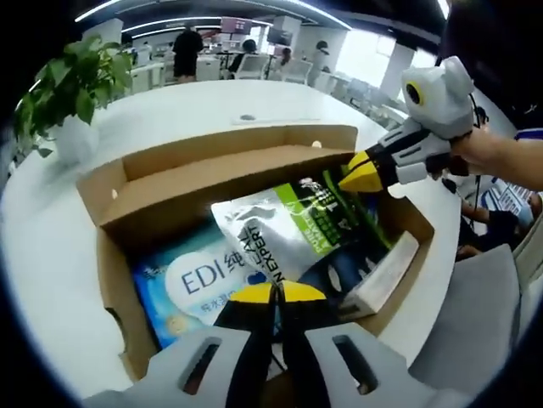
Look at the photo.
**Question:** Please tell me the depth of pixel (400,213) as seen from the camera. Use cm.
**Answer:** Approx. 18.4 cm.

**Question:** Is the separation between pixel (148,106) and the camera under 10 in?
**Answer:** No.

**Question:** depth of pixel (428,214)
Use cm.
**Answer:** Approx. 32.4 cm.

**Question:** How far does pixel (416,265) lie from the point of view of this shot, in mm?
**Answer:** Approx. 128 mm.

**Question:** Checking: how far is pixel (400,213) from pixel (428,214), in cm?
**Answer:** Approx. 26.0 cm.

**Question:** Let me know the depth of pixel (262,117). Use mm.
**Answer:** Approx. 452 mm.

